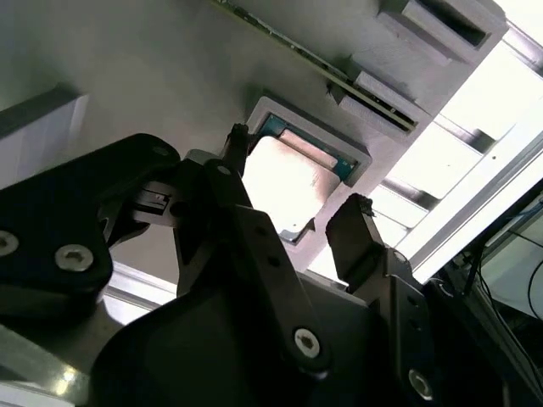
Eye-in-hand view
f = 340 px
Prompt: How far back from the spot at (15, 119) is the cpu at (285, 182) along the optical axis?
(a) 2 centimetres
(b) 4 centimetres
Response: b

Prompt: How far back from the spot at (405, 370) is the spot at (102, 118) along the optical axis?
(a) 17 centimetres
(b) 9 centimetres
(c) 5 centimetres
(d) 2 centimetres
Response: b

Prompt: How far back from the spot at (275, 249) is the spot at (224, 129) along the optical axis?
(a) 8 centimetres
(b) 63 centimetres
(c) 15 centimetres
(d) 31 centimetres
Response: a

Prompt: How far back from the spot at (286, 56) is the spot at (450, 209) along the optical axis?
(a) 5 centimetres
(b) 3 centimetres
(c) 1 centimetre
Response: a

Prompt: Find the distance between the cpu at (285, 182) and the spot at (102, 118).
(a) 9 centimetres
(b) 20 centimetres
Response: a

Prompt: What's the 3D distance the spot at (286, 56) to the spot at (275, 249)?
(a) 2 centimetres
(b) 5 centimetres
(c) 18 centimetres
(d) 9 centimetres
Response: d

